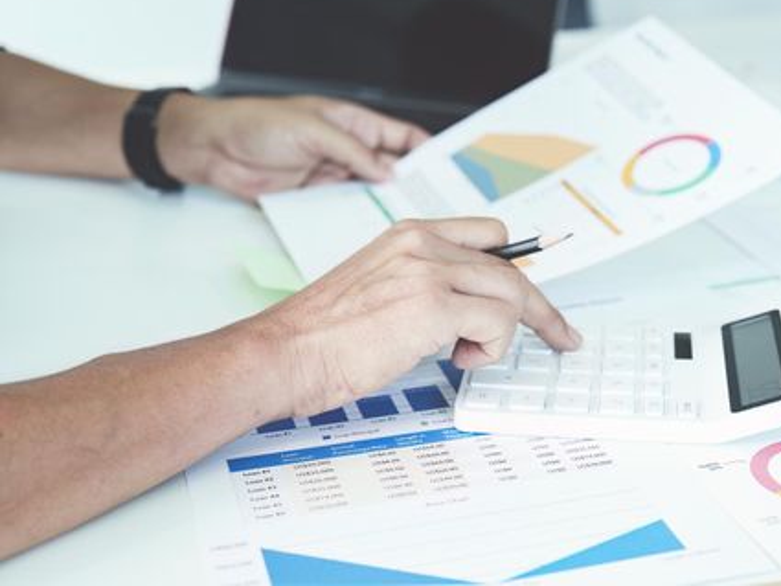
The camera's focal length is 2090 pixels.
the document with charts located at 570,162 distance to camera - 1.110 m
the white calculator located at 644,384 camera range - 0.960 m
the black wristwatch located at 147,140 distance to camera - 1.198 m
range to the spot at 138,122 - 1.205 m
